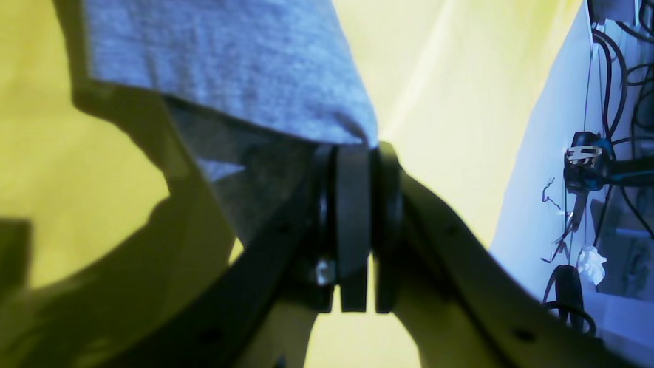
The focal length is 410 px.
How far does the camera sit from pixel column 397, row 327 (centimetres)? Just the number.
32.5
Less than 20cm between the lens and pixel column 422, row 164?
no
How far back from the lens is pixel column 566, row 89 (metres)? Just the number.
0.567
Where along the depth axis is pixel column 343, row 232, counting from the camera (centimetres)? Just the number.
9.4
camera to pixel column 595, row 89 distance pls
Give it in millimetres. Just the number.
671
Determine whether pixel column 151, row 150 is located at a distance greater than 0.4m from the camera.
no
